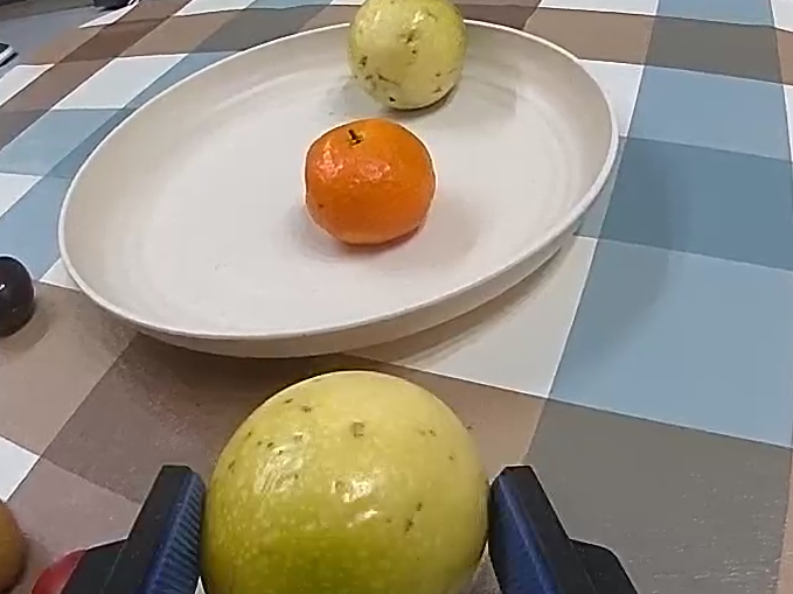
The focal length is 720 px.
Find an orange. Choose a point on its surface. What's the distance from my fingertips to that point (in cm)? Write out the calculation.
Where the fingertips would meet: at (351, 507), depth ≈ 12.9 cm
Orange: at (369, 184), depth ≈ 23.4 cm
Forward = object depth - fingertip depth = 23.4 - 12.9 = 10.5 cm
Right of the fingertips ≈ 0.7 cm
Down from the fingertips ≈ -7.8 cm
Total distance = √(forward² + right² + down²) = √(10.5² + 0.7² + (-7.8)²) = 13.1 cm
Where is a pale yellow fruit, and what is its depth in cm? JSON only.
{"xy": [410, 47], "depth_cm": 28.4}
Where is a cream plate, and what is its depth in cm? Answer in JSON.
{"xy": [126, 261], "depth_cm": 26.9}
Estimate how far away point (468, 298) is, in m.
0.193
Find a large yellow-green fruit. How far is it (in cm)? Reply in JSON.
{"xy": [346, 514], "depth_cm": 10.8}
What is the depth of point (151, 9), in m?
0.551
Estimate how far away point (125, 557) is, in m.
0.088
